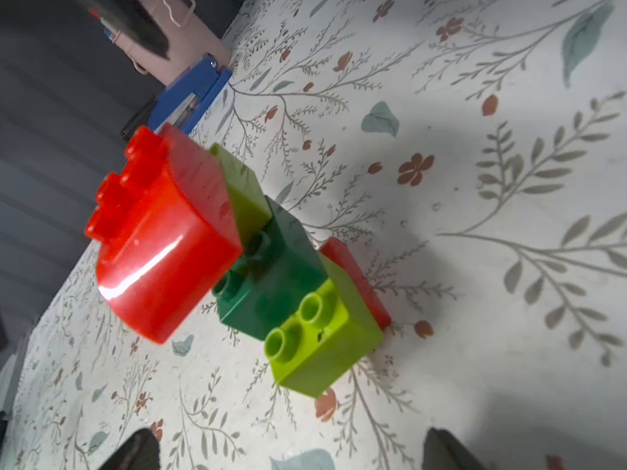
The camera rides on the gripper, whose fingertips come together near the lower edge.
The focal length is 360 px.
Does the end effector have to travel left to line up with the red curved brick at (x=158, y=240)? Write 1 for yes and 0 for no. 1
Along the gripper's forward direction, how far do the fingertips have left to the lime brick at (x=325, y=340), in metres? 0.019 metres
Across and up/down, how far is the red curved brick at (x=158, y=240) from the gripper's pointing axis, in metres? left 0.030 metres / up 0.053 metres
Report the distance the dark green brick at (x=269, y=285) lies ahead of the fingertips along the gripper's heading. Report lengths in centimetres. 3.2 centimetres
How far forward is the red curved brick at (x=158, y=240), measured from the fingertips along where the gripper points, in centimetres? 0.8 centimetres
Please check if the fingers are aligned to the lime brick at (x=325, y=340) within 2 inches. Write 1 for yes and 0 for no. 1
